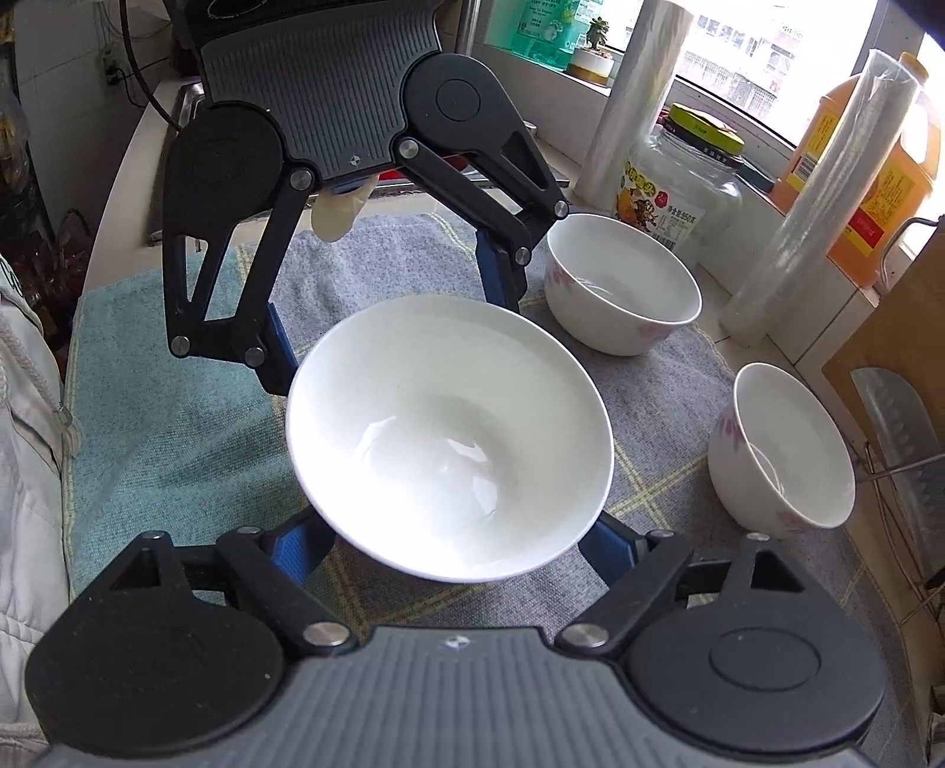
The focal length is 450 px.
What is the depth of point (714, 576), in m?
0.078
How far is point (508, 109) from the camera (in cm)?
14.1
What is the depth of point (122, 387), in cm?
18.9
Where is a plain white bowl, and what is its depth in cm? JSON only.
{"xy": [447, 436], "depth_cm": 15.7}
